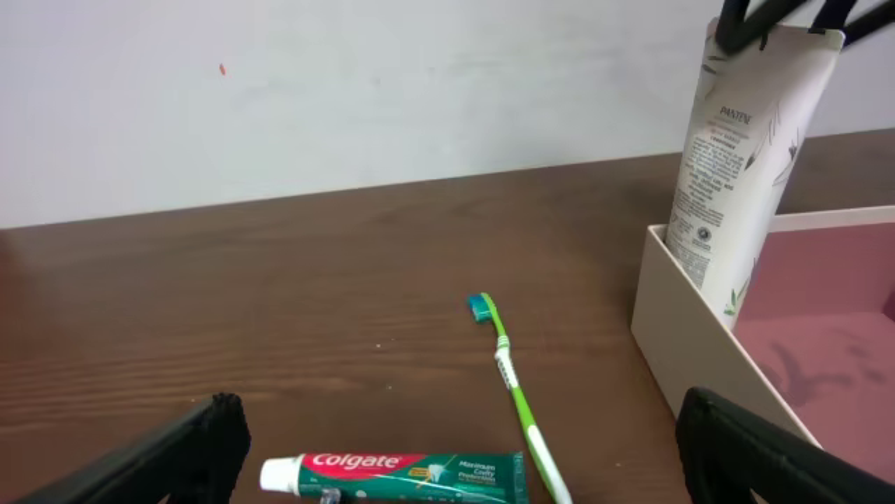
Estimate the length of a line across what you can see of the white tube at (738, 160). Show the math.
Real span ≈ 5.3 cm
Edge pixels: (687, 141), (787, 180)
Span in the image = √((787 − 687)² + (180 − 141)²) = 107 px
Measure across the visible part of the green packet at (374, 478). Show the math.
Real span ≈ 14.9 cm
Edge pixels: (260, 478), (525, 478)
Span in the image = 525 − 260 = 265 px
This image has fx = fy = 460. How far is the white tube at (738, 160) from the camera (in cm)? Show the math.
Depth = focal length × real span / span in the image = 460 × 5.3 / 107 = 22.8 cm
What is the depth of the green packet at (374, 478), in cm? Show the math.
Depth = focal length × real span / span in the image = 460 × 14.9 / 265 = 25.9 cm
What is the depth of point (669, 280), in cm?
27.0
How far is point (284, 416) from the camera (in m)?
0.309
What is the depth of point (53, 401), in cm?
33.7
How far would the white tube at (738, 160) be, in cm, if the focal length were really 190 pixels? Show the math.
Depth = focal length × real span / span in the image = 190 × 5.3 / 107 = 9.4 cm
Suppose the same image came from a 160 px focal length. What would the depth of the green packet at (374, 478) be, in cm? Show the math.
Depth = focal length × real span / span in the image = 160 × 14.9 / 265 = 9.0 cm
